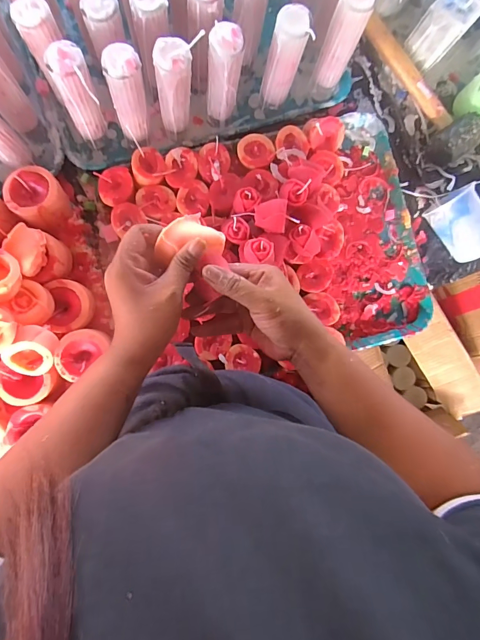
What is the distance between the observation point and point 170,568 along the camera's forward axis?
6.47 inches

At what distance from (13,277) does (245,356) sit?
295 mm

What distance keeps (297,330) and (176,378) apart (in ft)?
0.479

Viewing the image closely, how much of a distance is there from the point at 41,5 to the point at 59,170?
0.632 feet

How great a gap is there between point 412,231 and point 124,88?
0.444 metres

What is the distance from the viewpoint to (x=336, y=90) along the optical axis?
584mm

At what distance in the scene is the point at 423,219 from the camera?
600 millimetres

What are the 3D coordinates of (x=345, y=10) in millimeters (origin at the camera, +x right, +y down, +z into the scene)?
(121, -358, 441)

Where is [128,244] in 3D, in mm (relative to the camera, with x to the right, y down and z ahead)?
(-91, -62, 308)

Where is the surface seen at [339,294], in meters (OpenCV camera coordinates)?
(0.151, -0.039, 0.590)

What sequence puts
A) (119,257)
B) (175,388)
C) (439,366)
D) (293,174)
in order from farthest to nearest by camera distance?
(439,366) > (293,174) > (175,388) > (119,257)

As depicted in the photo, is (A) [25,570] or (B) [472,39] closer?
(A) [25,570]

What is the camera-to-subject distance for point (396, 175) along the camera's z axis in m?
0.587

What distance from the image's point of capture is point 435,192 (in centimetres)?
61.3

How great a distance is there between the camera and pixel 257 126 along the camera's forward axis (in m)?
0.574

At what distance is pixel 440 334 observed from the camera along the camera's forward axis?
850 mm

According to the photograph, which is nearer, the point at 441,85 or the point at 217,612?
the point at 217,612

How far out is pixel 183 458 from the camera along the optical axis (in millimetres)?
217

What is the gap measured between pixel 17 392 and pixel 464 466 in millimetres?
482

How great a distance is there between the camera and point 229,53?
41.9 cm

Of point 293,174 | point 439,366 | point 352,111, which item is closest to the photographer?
point 293,174

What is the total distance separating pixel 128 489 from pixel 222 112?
506 millimetres

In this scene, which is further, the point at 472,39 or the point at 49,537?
the point at 472,39
